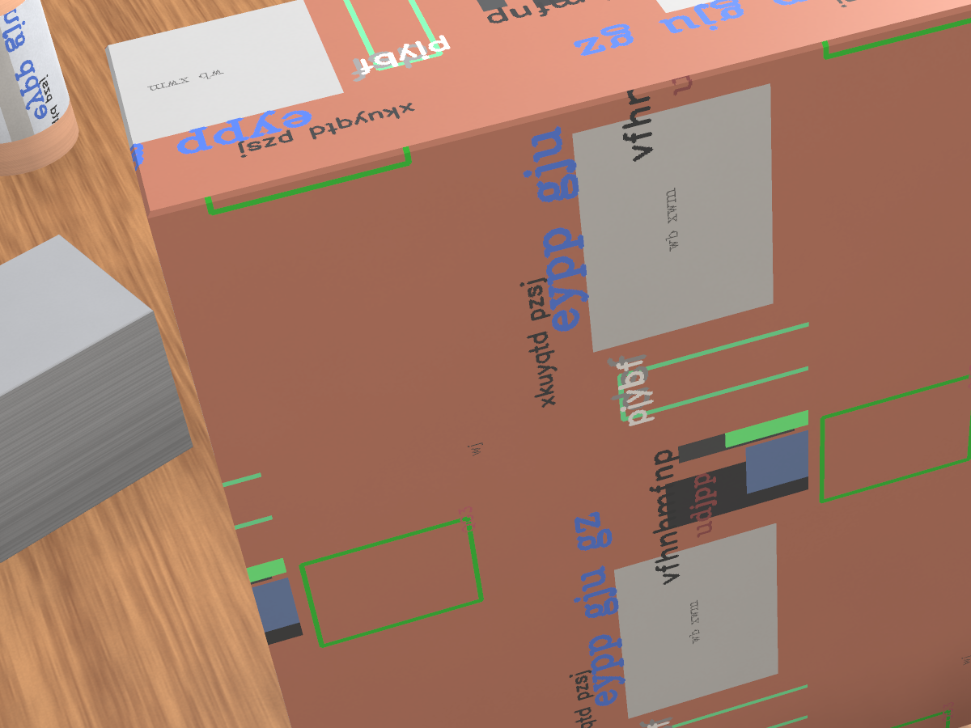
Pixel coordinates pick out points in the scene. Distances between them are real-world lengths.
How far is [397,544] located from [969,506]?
5.34 inches

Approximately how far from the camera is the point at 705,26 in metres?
0.343

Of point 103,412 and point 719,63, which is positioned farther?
point 103,412

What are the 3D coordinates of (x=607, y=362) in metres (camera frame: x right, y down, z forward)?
(0.024, 0.000, 0.366)

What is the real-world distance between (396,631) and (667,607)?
63 millimetres

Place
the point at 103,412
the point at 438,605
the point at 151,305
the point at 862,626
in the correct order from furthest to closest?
the point at 151,305 → the point at 103,412 → the point at 862,626 → the point at 438,605

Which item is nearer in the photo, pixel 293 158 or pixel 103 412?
pixel 293 158

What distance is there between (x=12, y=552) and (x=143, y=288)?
13.0 centimetres

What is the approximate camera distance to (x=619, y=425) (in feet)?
1.239

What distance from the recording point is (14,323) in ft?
1.830

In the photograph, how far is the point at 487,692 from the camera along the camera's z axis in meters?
0.417

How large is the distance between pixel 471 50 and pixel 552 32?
1.6 centimetres

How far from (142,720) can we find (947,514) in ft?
0.742

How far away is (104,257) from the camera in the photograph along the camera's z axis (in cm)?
67.6

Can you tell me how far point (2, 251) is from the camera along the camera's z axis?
2.253 feet

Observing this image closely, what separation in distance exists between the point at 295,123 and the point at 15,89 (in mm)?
401

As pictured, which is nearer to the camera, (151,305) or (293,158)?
(293,158)

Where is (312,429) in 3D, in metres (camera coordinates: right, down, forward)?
(-0.033, 0.013, 0.356)

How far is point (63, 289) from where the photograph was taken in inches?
22.36

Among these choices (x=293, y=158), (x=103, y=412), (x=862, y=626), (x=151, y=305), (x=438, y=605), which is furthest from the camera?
(x=151, y=305)

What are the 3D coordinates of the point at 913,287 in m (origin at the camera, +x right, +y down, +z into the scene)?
(0.087, -0.015, 0.377)

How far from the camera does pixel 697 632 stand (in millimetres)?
424

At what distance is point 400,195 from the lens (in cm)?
32.8
